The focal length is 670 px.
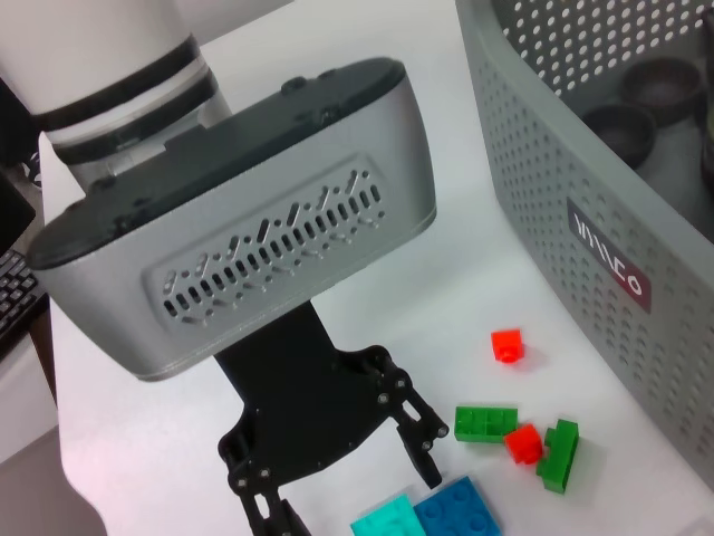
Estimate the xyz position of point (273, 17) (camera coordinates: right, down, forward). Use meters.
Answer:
(-0.087, -0.245, 0.654)

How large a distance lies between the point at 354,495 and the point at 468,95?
0.305 meters

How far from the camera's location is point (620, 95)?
1.430 ft

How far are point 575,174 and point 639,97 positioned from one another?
0.205 m

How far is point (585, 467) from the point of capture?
326mm

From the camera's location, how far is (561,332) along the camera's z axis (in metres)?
0.371

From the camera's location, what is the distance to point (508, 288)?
39.8cm

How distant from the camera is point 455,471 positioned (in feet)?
1.122

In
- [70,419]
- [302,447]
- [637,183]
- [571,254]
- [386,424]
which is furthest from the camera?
[70,419]

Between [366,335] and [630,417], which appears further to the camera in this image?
[366,335]

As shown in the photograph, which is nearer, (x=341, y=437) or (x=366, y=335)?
(x=341, y=437)

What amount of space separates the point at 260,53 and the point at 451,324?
357mm

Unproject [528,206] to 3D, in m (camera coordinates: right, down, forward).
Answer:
(0.085, -0.034, 0.350)

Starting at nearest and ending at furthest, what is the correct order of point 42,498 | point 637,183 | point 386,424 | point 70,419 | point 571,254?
1. point 637,183
2. point 571,254
3. point 386,424
4. point 70,419
5. point 42,498

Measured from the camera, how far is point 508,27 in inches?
15.06

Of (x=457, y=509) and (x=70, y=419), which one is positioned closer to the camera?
(x=457, y=509)

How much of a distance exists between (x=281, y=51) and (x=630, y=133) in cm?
32.7

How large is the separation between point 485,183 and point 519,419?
0.169m

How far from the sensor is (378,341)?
401mm

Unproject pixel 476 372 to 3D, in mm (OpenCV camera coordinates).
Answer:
(62, 55, 371)

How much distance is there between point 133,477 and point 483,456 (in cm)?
20.1

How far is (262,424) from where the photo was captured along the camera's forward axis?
0.822ft

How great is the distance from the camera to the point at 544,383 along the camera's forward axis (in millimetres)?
356
